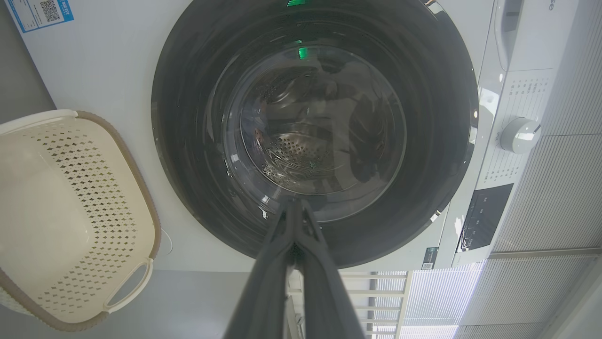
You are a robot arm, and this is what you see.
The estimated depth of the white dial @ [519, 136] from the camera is 34.2 cm.
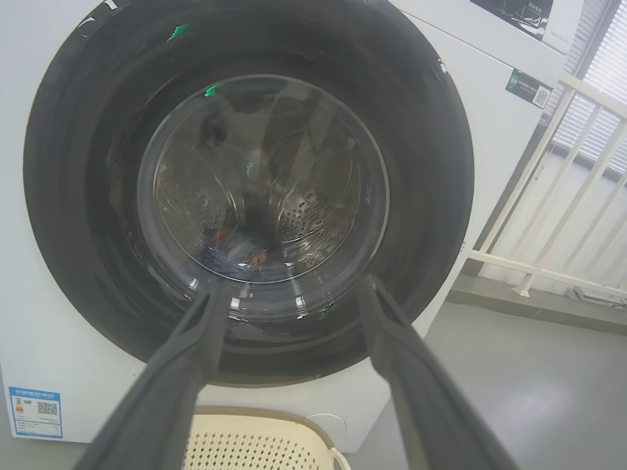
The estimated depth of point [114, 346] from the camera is 40.8 cm.
